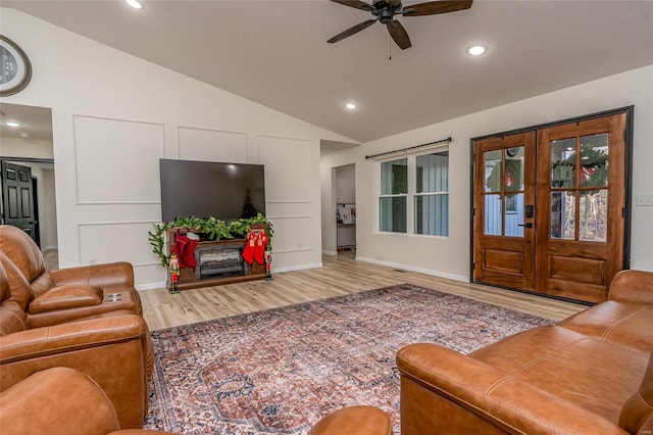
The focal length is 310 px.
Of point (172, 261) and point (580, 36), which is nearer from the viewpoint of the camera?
point (580, 36)

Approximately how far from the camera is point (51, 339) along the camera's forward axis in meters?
1.21

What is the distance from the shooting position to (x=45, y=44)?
3.91 m

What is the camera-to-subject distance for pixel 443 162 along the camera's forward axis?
16.6 feet

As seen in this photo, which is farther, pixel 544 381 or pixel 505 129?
pixel 505 129

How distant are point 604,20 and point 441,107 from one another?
1.98 meters

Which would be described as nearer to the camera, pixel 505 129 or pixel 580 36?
pixel 580 36

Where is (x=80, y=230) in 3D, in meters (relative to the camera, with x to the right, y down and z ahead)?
(-3.28, 0.17, 4.16)

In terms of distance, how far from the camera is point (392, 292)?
13.3 ft

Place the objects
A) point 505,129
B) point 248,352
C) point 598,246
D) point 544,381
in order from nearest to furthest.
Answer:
point 544,381 → point 248,352 → point 598,246 → point 505,129

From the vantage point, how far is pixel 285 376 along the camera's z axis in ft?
6.80

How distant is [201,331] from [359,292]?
6.65ft

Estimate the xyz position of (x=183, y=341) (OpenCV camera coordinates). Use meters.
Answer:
(-1.20, 1.04, 2.62)

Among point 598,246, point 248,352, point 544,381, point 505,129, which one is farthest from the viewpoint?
point 505,129

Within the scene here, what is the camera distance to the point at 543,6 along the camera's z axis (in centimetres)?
254

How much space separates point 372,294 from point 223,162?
2.97 metres

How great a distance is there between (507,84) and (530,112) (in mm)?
536

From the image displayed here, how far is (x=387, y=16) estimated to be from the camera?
7.82 feet

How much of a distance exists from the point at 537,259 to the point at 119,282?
4.47 metres

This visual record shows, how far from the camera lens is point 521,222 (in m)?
3.98

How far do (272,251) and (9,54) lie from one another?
4.23 m

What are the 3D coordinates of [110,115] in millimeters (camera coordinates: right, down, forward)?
(-2965, -1395, 4293)

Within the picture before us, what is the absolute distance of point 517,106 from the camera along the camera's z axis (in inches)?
157
